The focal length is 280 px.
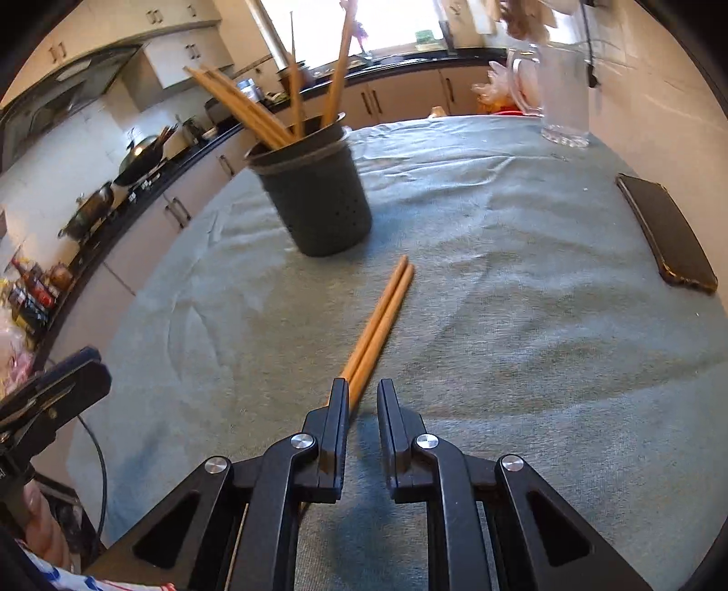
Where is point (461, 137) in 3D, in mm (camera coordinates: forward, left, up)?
(318, -144, 250)

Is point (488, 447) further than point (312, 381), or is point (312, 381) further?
point (312, 381)

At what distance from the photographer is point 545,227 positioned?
178 millimetres

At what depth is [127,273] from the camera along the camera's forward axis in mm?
751

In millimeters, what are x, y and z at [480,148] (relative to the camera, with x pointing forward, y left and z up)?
(283, -153, 209)

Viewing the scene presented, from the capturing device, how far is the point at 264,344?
191 millimetres

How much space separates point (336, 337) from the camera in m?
0.176

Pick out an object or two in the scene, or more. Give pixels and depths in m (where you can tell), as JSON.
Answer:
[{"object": "dark phone", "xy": [669, 237]}, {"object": "dark utensil holder", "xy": [319, 205], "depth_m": 0.192}, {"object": "glass mug", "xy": [562, 91]}]

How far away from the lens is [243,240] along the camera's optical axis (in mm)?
301

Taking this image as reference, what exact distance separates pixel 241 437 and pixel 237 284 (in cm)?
15.0

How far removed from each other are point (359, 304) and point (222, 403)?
0.387 ft

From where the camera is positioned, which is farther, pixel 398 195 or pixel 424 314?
pixel 398 195

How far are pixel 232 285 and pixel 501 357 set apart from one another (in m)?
0.236

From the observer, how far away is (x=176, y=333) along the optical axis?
237 mm

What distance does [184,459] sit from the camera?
14.9cm

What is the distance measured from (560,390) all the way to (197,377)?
9.66 inches

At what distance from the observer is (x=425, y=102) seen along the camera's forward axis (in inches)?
40.67

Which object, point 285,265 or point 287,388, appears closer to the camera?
point 287,388
